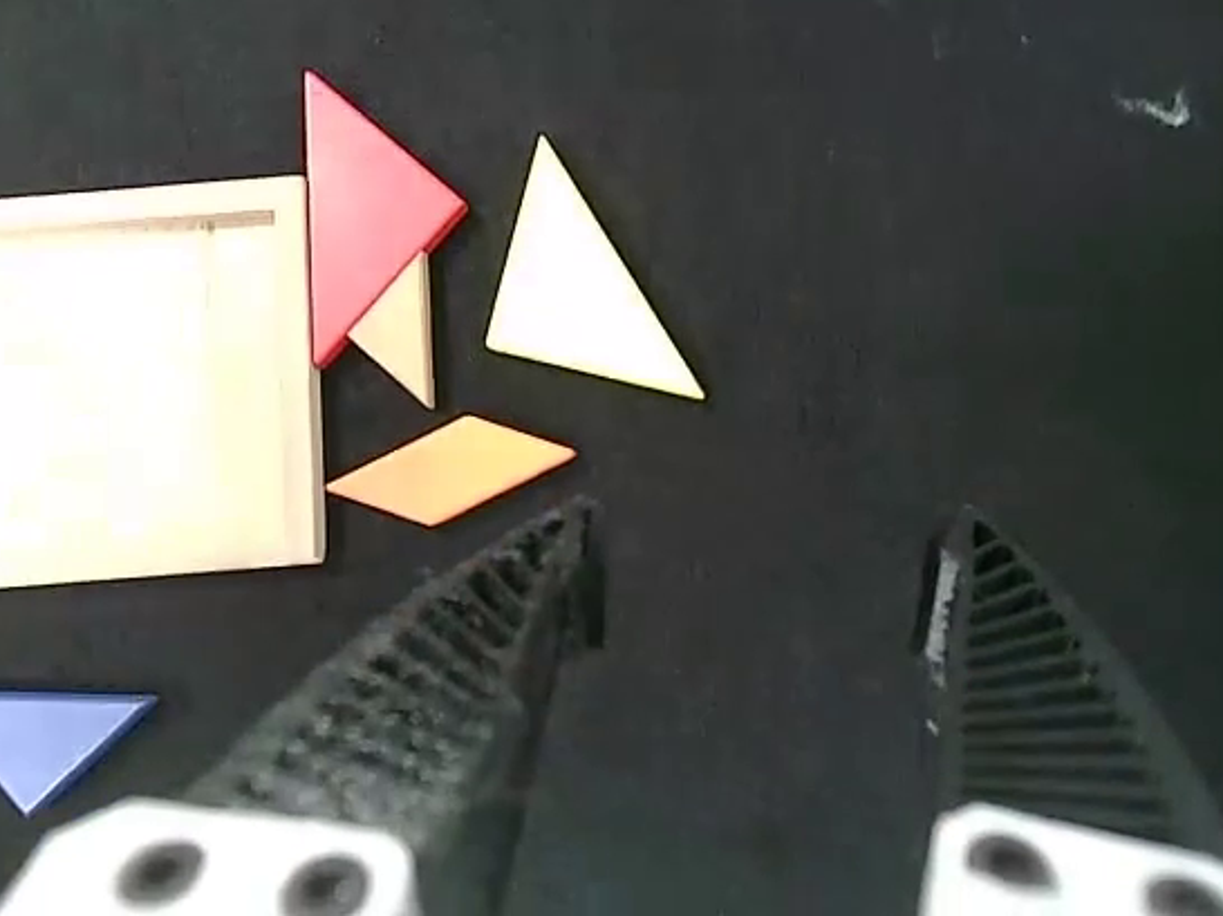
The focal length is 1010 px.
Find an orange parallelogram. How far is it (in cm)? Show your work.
Location: (453, 469)
Edges: (432, 433), (470, 510)
Span in pixels = √((470 − 432)² + (510 − 433)²) = 86 px
Physical span ≈ 2.6 cm
Depth = focal length × physical span ÷ span in pixels = 1010 × 2.6 ÷ 86 = 30.5 cm
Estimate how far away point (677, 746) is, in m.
0.297
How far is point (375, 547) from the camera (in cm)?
30.5
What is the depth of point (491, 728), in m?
0.090
